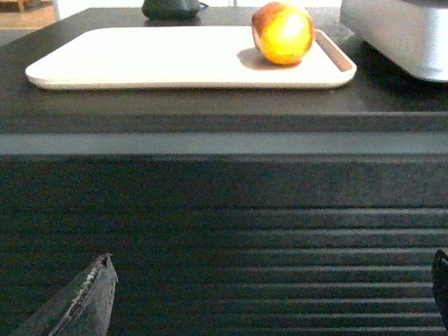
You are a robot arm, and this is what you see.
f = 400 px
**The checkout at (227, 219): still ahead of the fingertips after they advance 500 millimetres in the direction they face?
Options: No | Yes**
No

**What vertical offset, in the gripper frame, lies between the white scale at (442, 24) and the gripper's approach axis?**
up by 20 millimetres

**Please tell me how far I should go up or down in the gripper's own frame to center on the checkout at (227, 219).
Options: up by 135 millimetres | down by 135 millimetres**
down by 135 millimetres

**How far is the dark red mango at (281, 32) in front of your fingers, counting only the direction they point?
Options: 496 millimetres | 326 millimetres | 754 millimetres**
326 millimetres

